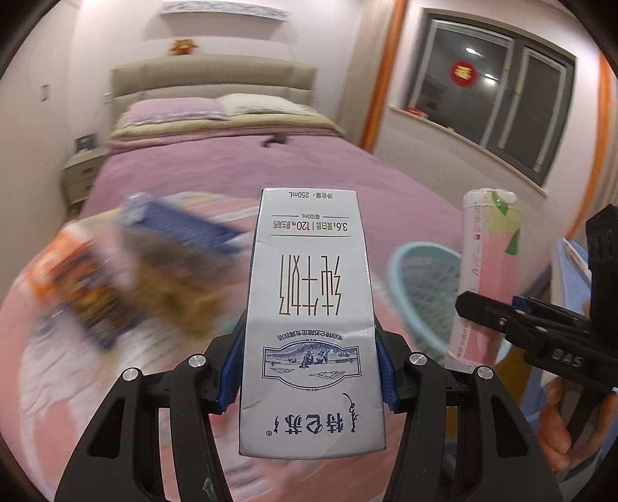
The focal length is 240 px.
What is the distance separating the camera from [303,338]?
8.9 centimetres

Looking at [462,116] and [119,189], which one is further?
[462,116]

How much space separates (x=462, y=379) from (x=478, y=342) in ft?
0.262

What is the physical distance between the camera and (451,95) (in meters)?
1.431

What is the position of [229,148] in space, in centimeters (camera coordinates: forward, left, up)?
(110.9, 42.1, 56.1)

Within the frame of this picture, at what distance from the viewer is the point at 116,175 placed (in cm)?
74.8

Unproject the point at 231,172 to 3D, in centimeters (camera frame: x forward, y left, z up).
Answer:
(88.7, 31.5, 34.0)

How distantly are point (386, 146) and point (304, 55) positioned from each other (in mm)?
1281

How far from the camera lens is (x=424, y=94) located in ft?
5.378

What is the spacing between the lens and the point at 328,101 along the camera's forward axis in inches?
88.31

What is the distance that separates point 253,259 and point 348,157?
1381mm

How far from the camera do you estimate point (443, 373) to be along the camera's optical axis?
0.064 m

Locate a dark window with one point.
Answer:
(498,92)

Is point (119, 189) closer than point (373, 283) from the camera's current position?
No

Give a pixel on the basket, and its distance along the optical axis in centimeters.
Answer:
(421,285), 47.1 centimeters

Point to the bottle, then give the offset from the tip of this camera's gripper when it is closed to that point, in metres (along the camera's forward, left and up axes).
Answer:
[489, 270], offset (-0.010, -0.115, 0.025)

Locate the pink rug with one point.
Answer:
[97,378]

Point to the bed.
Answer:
(251, 166)

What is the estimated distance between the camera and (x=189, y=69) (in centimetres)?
124.8

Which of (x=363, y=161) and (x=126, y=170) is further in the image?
(x=363, y=161)

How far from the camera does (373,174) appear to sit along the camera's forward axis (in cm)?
119.2

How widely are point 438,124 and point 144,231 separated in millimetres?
2263
